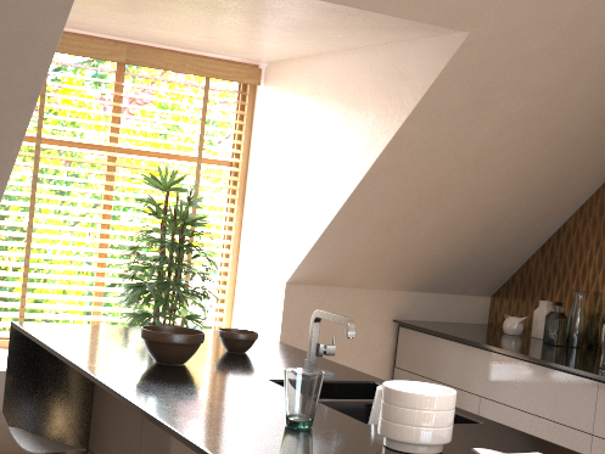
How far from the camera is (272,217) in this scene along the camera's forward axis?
18.1ft

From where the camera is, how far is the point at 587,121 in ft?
15.5

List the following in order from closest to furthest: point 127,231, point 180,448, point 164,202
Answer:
point 180,448 < point 164,202 < point 127,231

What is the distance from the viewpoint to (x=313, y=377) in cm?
267

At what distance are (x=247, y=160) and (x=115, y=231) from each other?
2.71ft

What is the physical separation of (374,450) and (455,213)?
2.72m

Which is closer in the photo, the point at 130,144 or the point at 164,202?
the point at 164,202

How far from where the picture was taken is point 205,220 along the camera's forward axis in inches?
210

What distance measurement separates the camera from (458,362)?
5.08 metres

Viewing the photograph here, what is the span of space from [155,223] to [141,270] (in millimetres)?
657

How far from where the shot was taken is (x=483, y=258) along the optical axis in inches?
217

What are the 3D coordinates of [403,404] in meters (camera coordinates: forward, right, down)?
(2.51, 0.24, 0.42)

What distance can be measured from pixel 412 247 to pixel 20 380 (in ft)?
6.64

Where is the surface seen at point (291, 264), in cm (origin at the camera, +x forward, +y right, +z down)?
(527, -5, 18)

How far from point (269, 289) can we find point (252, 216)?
1.52 feet

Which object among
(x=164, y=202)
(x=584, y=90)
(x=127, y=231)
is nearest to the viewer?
(x=584, y=90)

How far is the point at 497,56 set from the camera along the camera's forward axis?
4234 millimetres

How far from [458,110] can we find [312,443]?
2258 millimetres

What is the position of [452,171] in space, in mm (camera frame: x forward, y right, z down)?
(4814, 672, -251)

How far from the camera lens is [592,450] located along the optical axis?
4.22 m

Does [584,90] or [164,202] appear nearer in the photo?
[584,90]

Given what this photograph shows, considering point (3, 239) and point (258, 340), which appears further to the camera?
point (3, 239)

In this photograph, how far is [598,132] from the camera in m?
4.80
